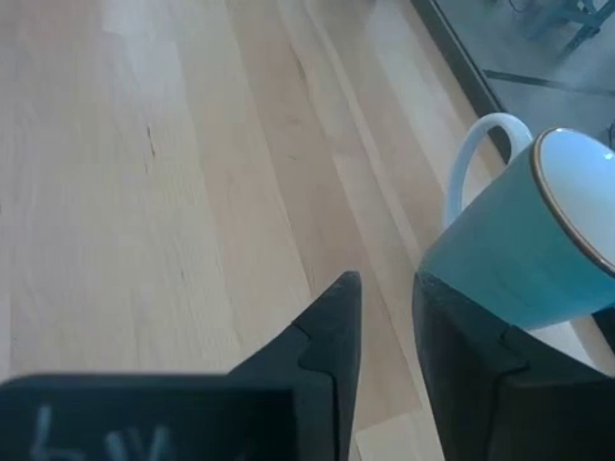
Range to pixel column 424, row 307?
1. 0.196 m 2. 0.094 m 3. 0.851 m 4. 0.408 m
2. 0.094 m
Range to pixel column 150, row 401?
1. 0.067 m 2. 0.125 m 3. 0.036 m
3. 0.036 m
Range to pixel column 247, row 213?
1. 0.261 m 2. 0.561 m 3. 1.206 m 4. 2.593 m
1. 0.261 m
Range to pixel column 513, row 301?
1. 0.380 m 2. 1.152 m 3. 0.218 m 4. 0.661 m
3. 0.218 m
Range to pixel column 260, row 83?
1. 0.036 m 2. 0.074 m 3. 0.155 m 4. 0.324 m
4. 0.324 m
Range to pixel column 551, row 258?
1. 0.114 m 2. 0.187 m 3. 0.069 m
2. 0.187 m
